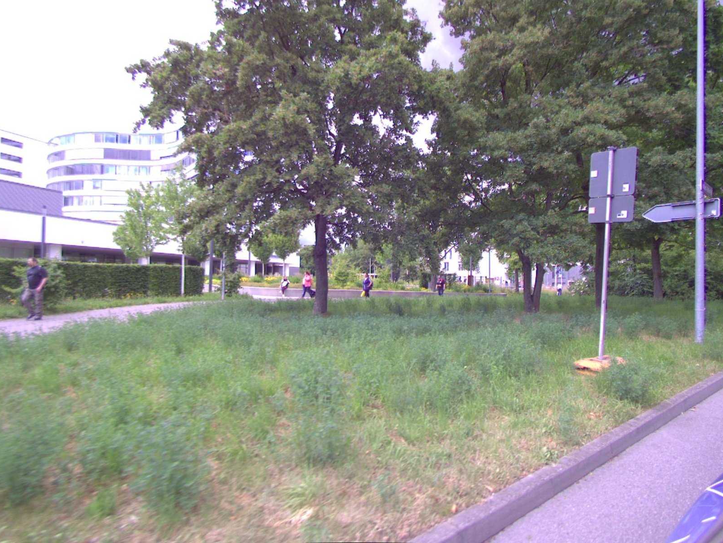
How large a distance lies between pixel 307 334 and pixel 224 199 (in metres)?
4.54

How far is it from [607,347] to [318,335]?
4.77 metres

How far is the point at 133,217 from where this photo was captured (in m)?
25.2

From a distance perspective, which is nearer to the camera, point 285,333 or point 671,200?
point 285,333

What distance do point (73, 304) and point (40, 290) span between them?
2.85m

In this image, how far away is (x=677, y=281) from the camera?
1172 inches

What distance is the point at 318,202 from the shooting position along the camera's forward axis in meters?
9.17

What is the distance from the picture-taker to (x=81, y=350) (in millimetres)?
5850

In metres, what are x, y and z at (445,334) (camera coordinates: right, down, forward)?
(1.57, 1.12, 8.40)

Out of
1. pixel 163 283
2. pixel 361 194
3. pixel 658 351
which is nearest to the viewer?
pixel 658 351

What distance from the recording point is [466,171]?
13.1m

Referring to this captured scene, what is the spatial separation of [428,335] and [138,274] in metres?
16.9

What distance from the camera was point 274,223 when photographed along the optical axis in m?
8.39

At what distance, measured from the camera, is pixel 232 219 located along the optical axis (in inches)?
375

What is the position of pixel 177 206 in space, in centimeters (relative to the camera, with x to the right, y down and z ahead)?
(-404, -137, 985)

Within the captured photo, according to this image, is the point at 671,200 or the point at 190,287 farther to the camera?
the point at 190,287

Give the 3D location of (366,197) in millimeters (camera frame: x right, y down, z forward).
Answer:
(111, -1516, 9530)

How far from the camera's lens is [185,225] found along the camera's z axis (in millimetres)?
10297

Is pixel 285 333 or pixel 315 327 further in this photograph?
pixel 285 333

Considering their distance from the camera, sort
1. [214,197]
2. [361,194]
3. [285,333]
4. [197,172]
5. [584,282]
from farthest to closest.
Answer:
[584,282] → [197,172] → [214,197] → [361,194] → [285,333]

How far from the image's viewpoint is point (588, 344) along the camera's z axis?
7372 millimetres

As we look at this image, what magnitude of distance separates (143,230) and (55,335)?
21.1m

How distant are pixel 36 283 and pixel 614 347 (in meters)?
13.9
